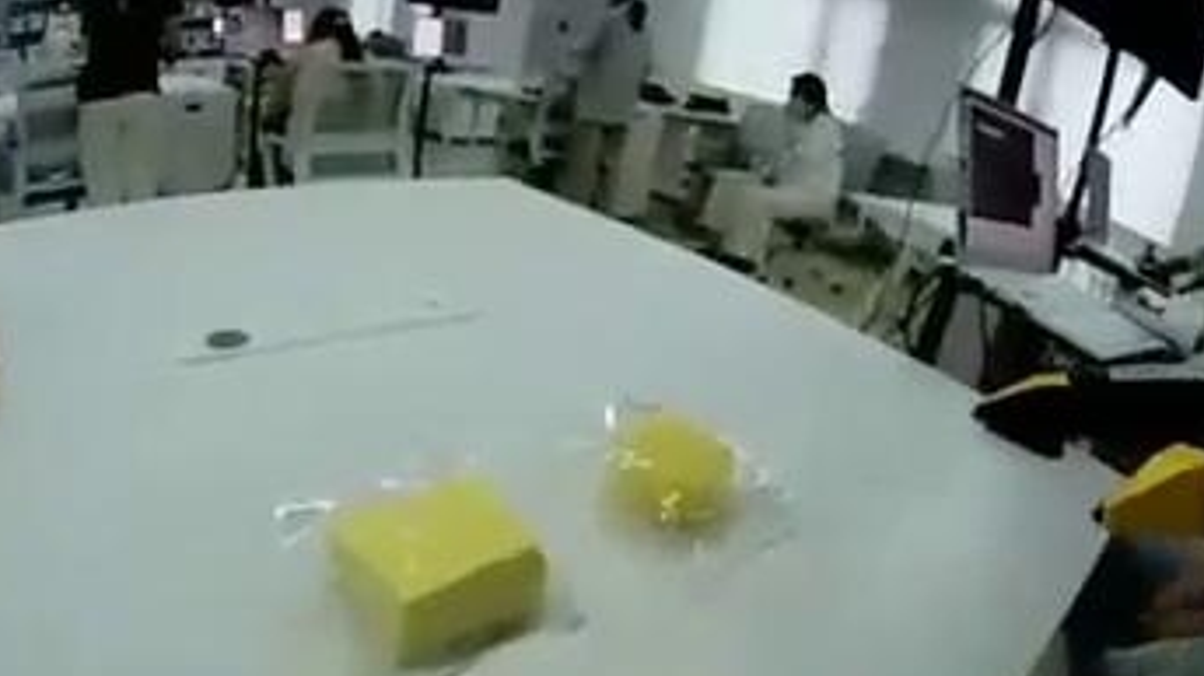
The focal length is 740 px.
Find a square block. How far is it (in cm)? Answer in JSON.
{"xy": [432, 565], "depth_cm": 33.3}
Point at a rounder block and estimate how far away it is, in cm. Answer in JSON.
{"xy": [670, 471], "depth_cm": 45.2}
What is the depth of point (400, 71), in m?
2.721
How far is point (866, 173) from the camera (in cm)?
436.1
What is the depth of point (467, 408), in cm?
55.4
